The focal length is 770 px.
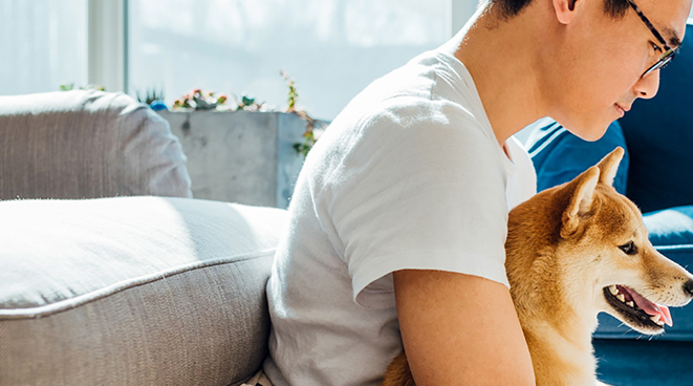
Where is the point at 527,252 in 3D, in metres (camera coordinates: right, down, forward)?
(0.20, 0.07, 0.85)

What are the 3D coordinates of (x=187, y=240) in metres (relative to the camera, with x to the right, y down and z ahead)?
(-0.18, 0.06, 0.96)

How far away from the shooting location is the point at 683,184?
2.14 m

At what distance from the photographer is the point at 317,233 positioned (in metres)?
0.84

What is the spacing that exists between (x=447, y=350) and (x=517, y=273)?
0.64ft

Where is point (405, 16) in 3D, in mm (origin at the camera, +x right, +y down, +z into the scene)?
(250, -724, 3230)

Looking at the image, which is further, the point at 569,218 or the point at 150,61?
the point at 150,61

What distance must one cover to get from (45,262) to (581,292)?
1.79 feet

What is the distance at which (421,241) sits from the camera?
0.67 m

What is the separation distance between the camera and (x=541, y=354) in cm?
82

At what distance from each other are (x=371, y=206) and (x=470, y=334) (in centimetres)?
15

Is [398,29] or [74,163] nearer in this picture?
[74,163]

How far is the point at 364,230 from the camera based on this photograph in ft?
2.31

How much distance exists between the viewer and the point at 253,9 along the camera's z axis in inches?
135

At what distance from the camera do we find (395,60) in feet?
10.6

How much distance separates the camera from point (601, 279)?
2.87ft

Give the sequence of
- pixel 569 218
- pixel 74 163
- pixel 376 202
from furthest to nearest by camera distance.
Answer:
pixel 74 163 > pixel 569 218 > pixel 376 202

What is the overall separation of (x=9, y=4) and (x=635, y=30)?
339 cm

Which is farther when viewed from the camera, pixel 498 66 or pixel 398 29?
pixel 398 29

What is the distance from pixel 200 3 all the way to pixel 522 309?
2.93 meters

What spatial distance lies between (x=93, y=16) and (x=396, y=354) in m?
3.16

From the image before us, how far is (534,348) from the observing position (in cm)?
82

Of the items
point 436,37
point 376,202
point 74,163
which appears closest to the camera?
point 376,202
